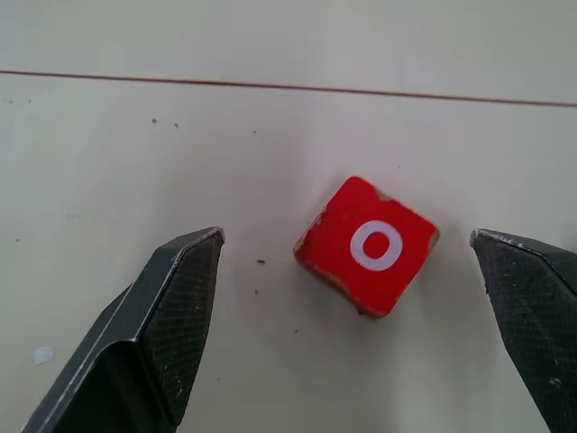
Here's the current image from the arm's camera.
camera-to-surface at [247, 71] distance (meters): 0.125
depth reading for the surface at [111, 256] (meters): 0.103
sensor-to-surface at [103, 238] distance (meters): 0.105
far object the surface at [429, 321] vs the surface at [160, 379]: surface at [429, 321]
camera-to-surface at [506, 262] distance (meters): 0.082
